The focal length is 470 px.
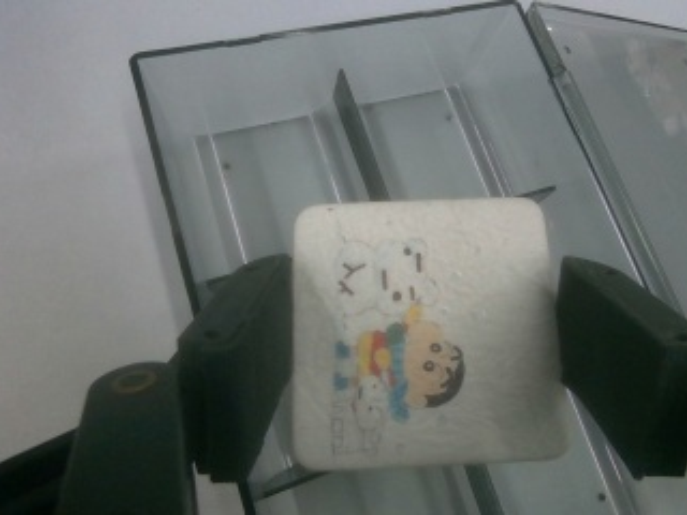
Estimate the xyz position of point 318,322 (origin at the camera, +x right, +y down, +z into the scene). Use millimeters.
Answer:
(-5, 13, 92)

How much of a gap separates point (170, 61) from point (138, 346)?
3.43 inches

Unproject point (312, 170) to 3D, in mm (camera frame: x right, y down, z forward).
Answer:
(-11, -32, 175)

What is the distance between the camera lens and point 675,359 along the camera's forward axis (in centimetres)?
6.1

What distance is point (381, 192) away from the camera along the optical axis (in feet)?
0.52

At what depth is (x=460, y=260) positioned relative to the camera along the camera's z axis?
0.299ft

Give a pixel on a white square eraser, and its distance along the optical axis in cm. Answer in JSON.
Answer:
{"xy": [426, 335], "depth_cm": 8.9}

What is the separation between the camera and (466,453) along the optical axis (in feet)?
0.28

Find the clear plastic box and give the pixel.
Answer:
(250, 129)

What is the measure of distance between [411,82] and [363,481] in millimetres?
144

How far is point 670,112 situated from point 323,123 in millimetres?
161

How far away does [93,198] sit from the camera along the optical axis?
0.541 feet

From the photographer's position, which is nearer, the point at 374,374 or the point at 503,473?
the point at 374,374

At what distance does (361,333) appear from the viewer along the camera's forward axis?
0.297ft

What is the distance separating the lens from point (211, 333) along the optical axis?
71mm

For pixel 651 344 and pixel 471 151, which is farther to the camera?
pixel 471 151

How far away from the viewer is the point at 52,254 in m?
0.16

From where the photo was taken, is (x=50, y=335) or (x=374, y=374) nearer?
(x=374, y=374)

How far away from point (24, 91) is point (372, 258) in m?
0.15

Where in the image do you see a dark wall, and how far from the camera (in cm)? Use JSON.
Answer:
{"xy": [357, 134], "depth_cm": 16.2}
